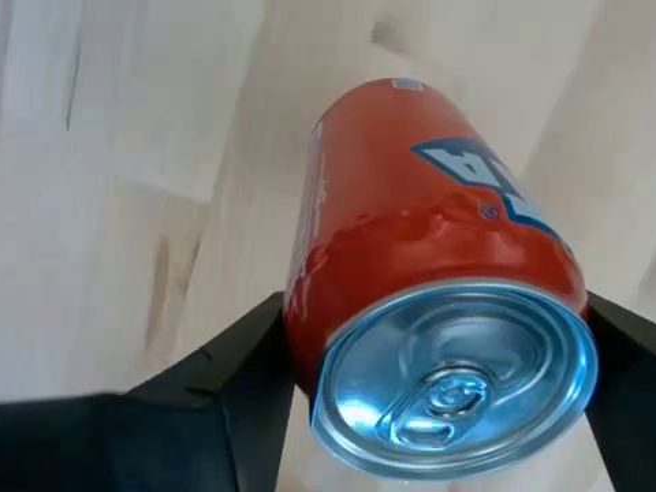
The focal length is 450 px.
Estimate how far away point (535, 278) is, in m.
0.074
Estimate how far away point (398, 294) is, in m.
0.071
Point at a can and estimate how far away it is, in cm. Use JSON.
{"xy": [444, 356], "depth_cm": 7.9}
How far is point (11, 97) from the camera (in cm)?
19.4
